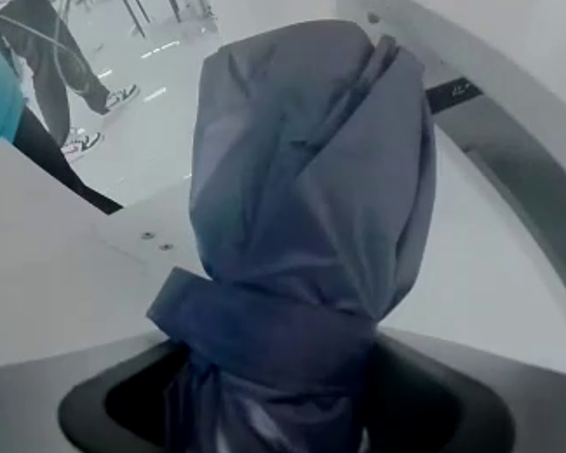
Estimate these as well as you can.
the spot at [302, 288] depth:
3 inches
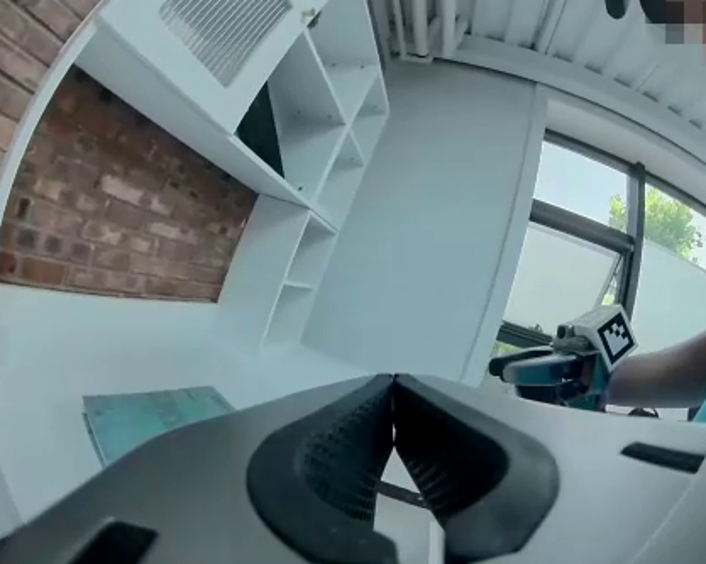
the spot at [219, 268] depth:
37 inches
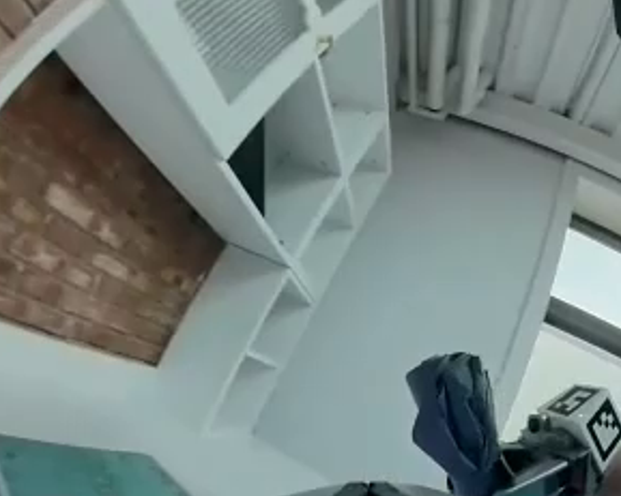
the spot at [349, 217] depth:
46 inches
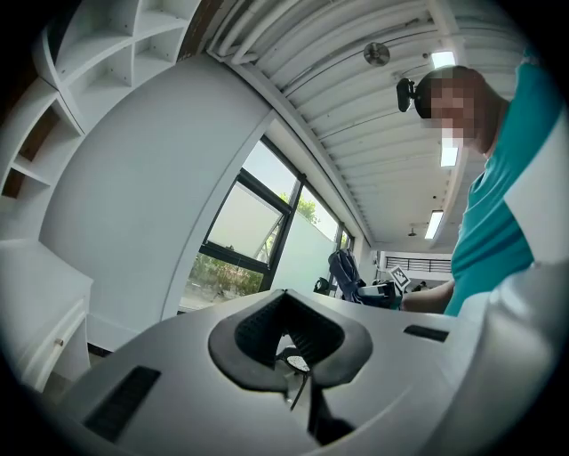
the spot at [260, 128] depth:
46 inches
